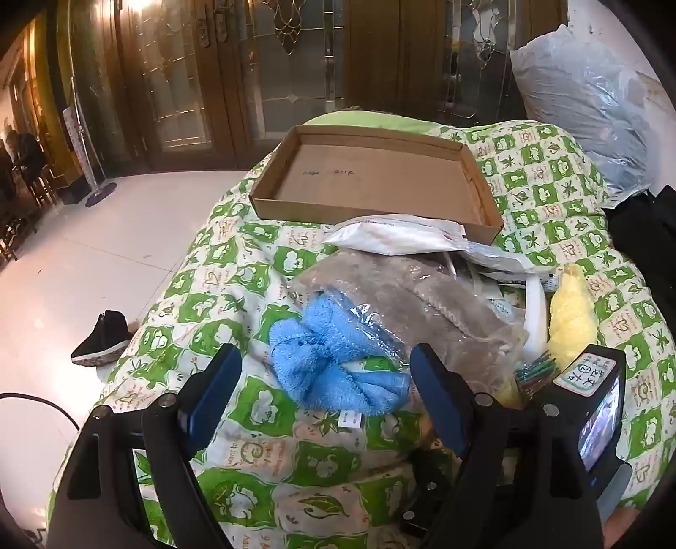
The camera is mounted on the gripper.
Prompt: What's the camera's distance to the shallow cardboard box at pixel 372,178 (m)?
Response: It's about 0.358 m away.

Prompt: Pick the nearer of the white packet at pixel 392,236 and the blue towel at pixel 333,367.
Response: The blue towel is closest.

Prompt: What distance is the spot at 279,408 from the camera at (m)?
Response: It's 0.164 m away.

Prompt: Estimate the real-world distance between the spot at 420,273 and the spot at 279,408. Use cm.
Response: Around 15.1 cm, point to point.

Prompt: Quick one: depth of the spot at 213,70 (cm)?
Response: I'd estimate 95.0 cm.

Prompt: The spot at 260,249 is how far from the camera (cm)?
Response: It's about 26.0 cm away.

